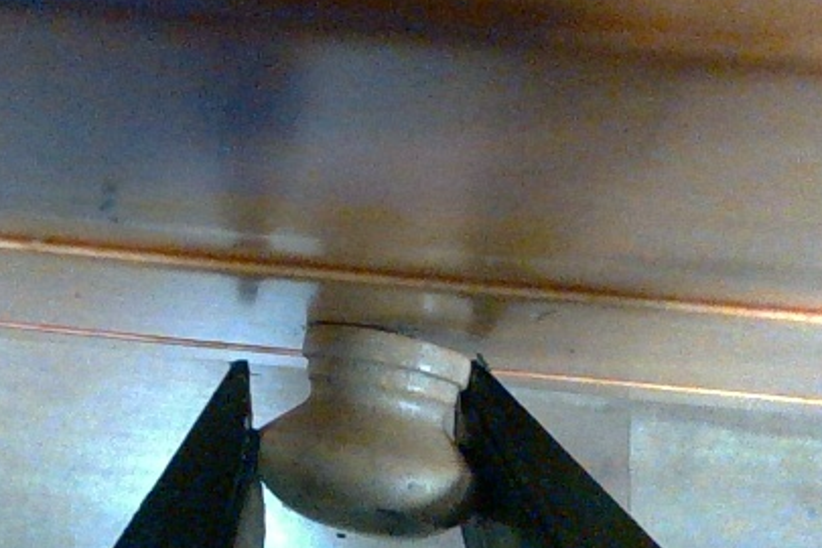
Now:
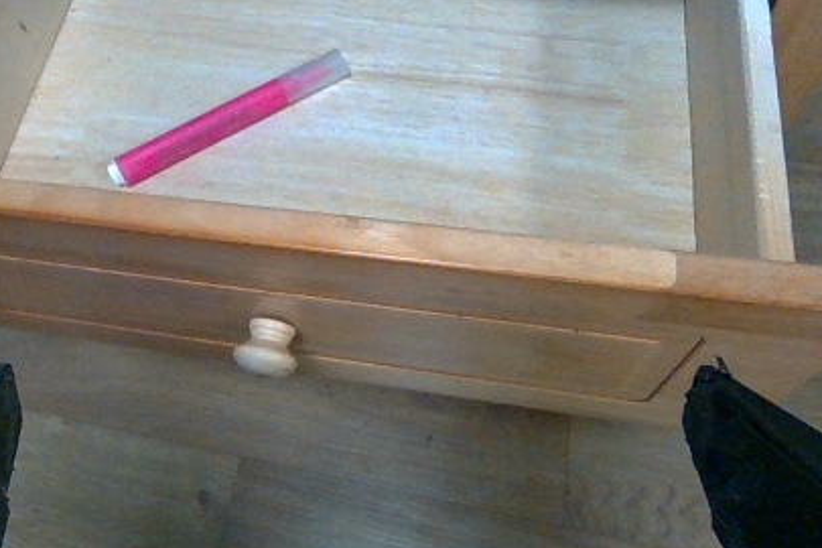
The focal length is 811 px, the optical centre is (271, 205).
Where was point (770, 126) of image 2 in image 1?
out of view
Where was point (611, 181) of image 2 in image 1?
out of view
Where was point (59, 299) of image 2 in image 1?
out of view
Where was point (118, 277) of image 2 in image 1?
out of view
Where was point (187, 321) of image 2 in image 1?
out of view
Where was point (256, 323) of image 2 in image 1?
out of view
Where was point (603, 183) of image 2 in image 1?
out of view
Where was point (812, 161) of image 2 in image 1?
out of view
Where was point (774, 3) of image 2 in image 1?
out of view
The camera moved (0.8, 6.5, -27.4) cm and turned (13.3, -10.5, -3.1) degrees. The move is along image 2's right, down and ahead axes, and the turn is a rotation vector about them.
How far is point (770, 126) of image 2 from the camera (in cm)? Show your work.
In image 1: out of view, so can't triangulate
Depth: about 28.5 cm
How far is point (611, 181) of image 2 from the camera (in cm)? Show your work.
In image 1: out of view, so can't triangulate
Depth: about 36.2 cm
